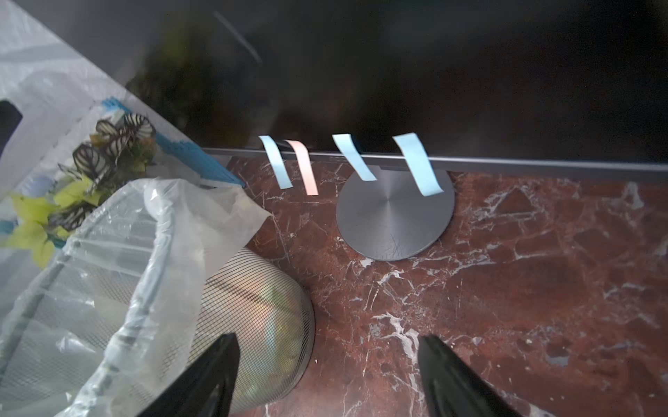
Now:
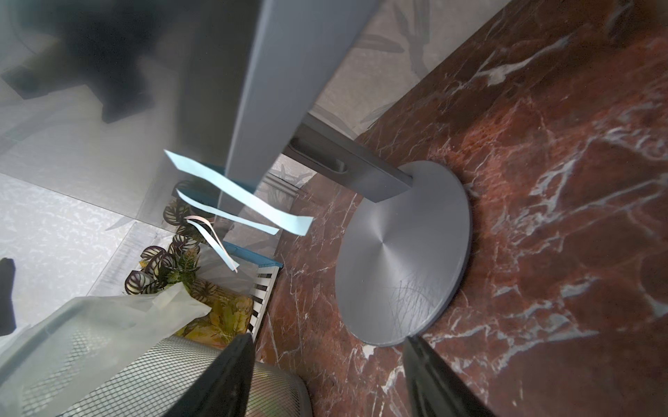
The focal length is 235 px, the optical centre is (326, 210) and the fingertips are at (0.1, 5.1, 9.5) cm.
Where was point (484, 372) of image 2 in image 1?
[445, 275]
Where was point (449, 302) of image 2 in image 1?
[432, 243]
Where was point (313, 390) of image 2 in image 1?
[307, 284]
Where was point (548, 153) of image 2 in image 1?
[497, 185]
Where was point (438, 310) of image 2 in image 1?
[427, 246]
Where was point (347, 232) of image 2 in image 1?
[348, 182]
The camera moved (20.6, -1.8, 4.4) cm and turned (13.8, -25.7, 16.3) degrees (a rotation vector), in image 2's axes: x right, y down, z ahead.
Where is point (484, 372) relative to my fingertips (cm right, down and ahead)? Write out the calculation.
Same point in image 1: (445, 275)
Lens distortion: small
Without the rotation = (445, 275) rotated by (-13.8, 25.7, -16.3) degrees = (702, 313)
Shift in x = 702 - 484 = 218 px
Pixels from centre = 702 - 326 = 376 px
Depth = (focal length · move right - pixels from centre · move ahead) / shift = (235 · 20.6 - 376 · 4.4) / 218 = (4841 - 1654.4) / 218 = 3186.6 / 218 = 14.6 cm
Right of the camera ≈ 9.9 cm
Down from the camera ≈ 9.5 cm
From the fingertips = (right, down, depth) - fingertips = (9.9, 9.5, 14.6) - (0.1, 5.1, 9.5) = (9.8, 4.4, 5.1) cm
Would closing now pinch that exact spot? no
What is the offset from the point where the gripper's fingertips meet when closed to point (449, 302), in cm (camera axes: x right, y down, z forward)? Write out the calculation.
Same point in image 1: (432, 243)
Lens distortion: small
Without the rotation = (432, 243) rotated by (-13.8, 25.7, -16.3) degrees = (639, 264)
Shift in x = 639 - 449 = 190 px
Pixels from centre = 639 - 326 = 313 px
Depth = (focal length · move right - pixels from centre · move ahead) / shift = (235 · 20.6 - 313 · 4.4) / 190 = (4841 - 1377.2) / 190 = 3463.8 / 190 = 18.2 cm
Right of the camera ≈ 9.6 cm
Down from the camera ≈ 6.7 cm
From the fingertips = (right, down, depth) - fingertips = (9.6, 6.7, 18.2) - (0.1, 5.1, 9.5) = (9.5, 1.6, 8.7) cm
Would closing now pinch that exact spot? no
